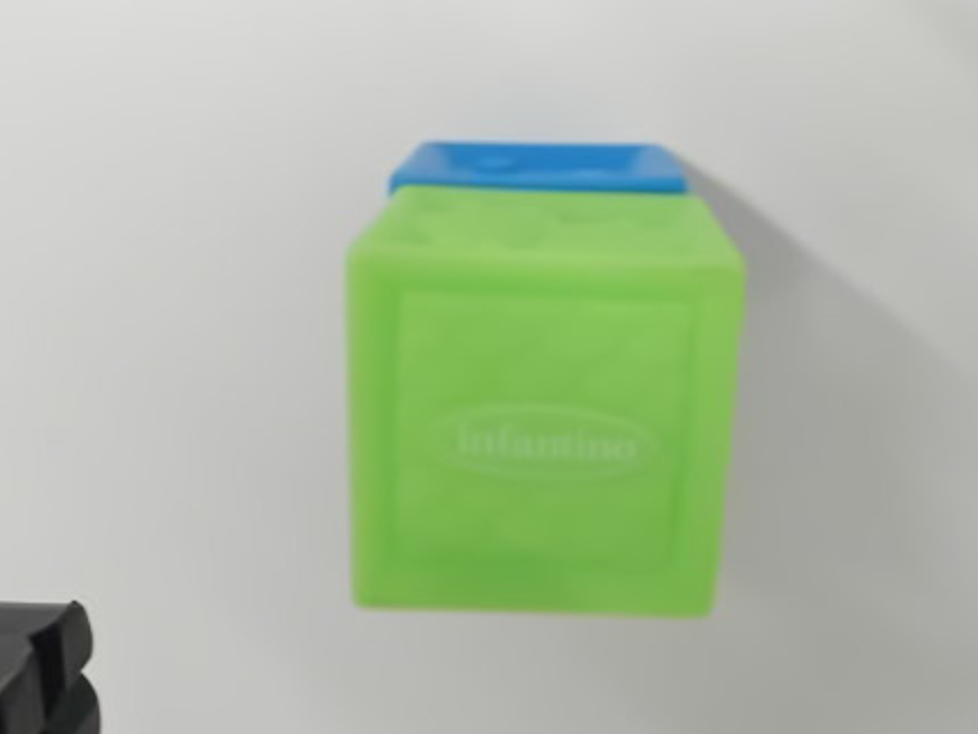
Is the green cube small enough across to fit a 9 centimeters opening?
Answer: Yes.
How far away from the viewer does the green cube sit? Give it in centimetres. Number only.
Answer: 15.2
